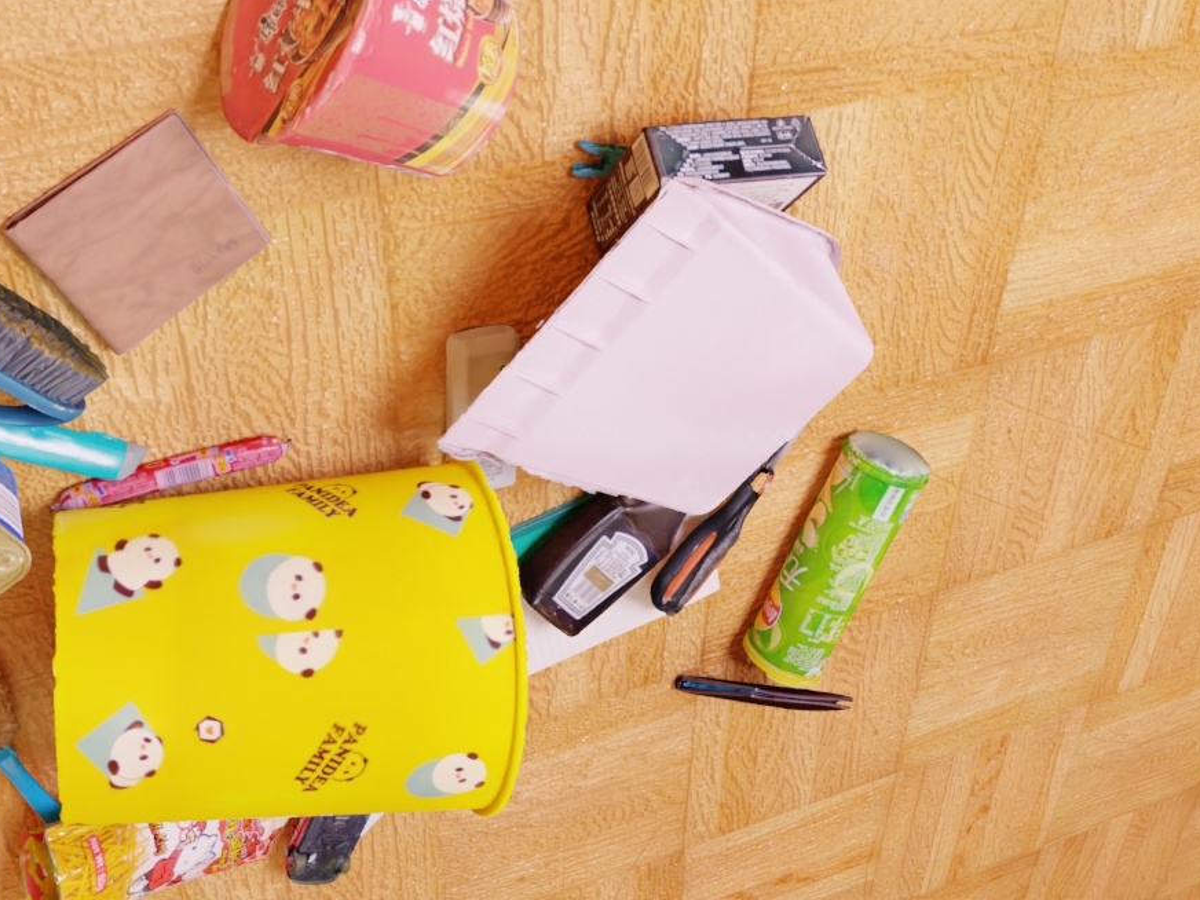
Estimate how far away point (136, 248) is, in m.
0.700
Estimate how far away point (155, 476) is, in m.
0.787
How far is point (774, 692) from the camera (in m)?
1.081
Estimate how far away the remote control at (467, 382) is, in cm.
85.8
